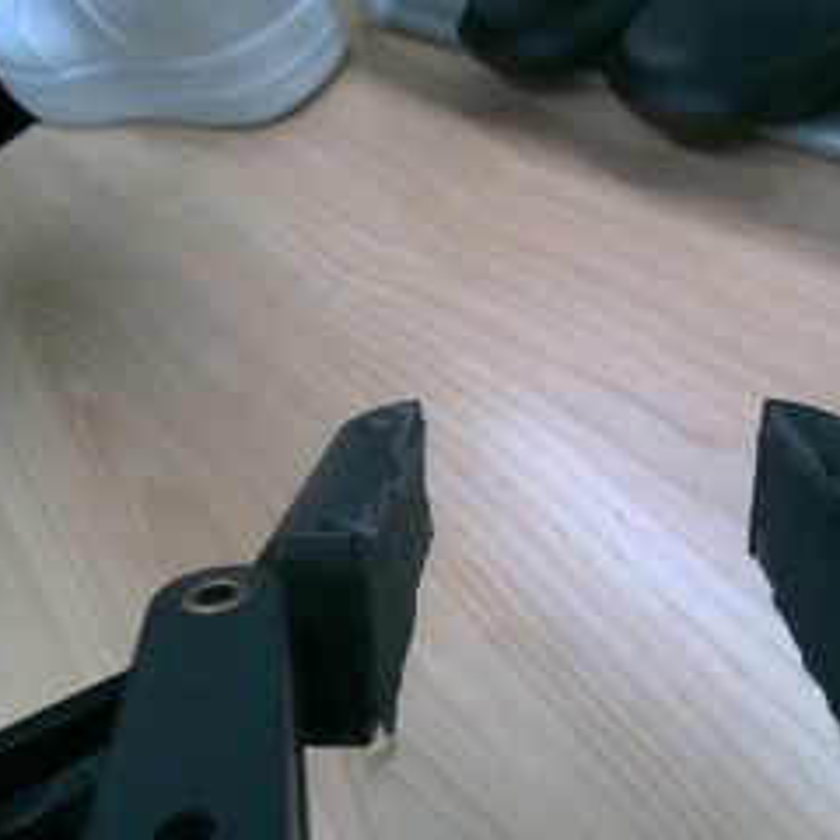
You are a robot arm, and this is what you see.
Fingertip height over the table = 3.7 inches
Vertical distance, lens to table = 7.5 inches
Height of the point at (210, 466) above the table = 0.0 inches
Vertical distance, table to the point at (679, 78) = 1.4 inches
